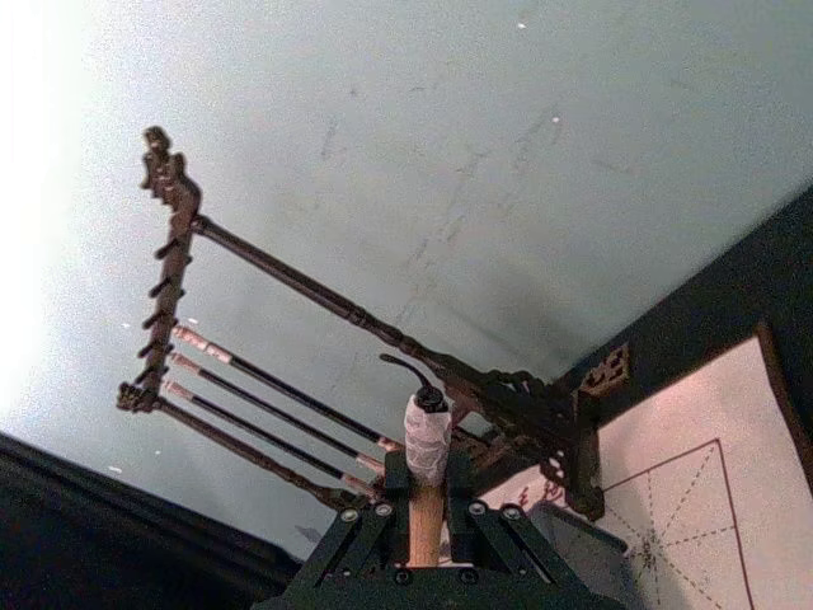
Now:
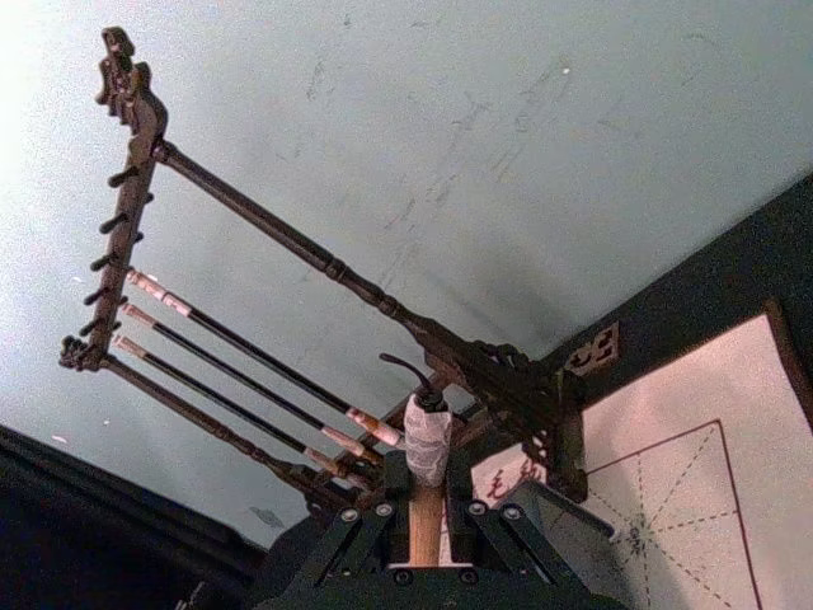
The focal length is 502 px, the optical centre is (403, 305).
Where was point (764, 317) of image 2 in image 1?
[755, 340]
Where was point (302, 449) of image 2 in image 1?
[340, 475]
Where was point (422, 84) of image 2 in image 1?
[425, 139]
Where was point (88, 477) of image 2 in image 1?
[143, 504]
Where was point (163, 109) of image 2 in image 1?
[198, 190]
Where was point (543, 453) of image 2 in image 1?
[560, 473]
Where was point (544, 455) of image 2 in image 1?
[561, 476]
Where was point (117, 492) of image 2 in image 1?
[171, 517]
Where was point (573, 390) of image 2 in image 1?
[588, 410]
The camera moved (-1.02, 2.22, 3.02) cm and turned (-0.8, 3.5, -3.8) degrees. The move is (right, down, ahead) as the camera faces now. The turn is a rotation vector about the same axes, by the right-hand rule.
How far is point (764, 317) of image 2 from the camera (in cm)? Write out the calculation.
Same point in image 1: (755, 340)
Lens distortion: small
Without the rotation = (755, 340) rotated by (0.8, -3.5, 3.8) degrees = (708, 353)
Parallax in x = 708 - 764 = -56 px
Pixels from centre = 708 - 403 = 305 px
Depth = (focal length × move right - pixels from centre × move ahead) / parallax = (502 × (-1.02) - 305 × 3.02) / (-56) = (-512.04 - 921.1) / (-56) = -1433.14 / (-56) = 25.6 cm
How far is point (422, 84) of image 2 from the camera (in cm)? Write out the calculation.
Same point in image 1: (425, 139)
Lens distortion: small
Without the rotation = (425, 139) rotated by (0.8, -3.5, 3.8) degrees = (406, 132)
Parallax in y = 132 - 84 = 48 px
Pixels from centre = 132 - 305 = -173 px
Depth = (focal length × move down - pixels from centre × move ahead) / parallax = (502 × 2.22 - (-173) × 3.02) / 48 = (1114.44 - (-522.46)) / 48 = 1636.9 / 48 = 34.1 cm
